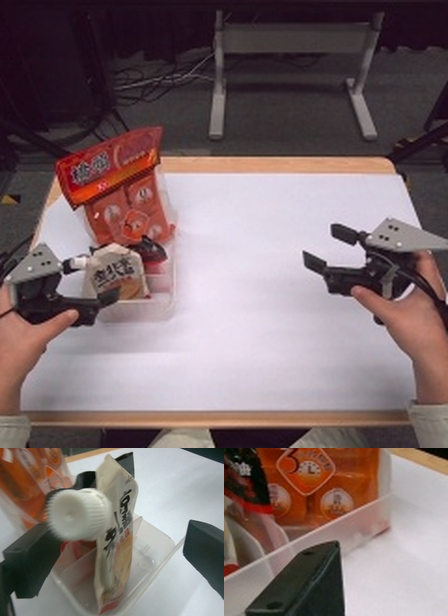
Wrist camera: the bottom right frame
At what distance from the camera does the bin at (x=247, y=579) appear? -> about 32.7 cm
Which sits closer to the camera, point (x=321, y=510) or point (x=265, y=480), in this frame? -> point (x=265, y=480)
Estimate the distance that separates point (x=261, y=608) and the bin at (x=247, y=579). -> about 26.4 cm
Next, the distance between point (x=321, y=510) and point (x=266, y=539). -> about 8.3 cm
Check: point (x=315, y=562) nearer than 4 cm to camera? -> no
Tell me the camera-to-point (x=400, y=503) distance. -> about 47.1 cm
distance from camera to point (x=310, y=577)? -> about 8.3 cm
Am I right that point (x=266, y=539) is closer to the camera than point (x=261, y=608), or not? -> no
